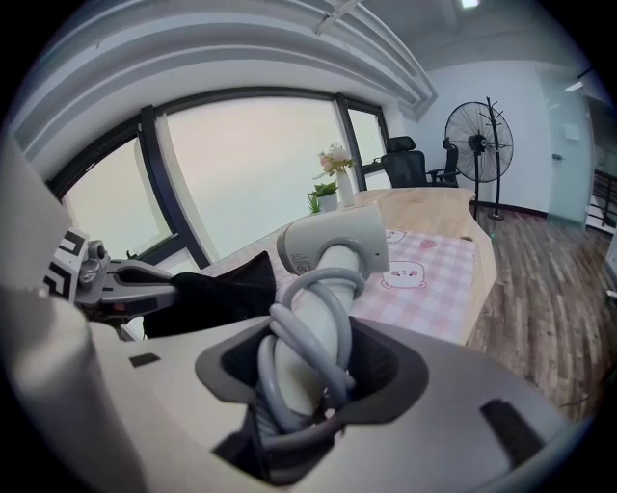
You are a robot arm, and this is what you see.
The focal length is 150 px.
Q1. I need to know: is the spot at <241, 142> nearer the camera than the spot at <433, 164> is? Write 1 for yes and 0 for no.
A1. 1

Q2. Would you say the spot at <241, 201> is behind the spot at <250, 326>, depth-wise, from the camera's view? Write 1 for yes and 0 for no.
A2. 1

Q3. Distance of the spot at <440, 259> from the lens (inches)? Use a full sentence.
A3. The distance from the camera to the spot at <440, 259> is 9.1 inches.

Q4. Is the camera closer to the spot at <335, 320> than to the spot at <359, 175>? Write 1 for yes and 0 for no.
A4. 1

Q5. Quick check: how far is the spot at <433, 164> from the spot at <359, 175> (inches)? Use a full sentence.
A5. From the spot at <433, 164> to the spot at <359, 175> it is 76.1 inches.

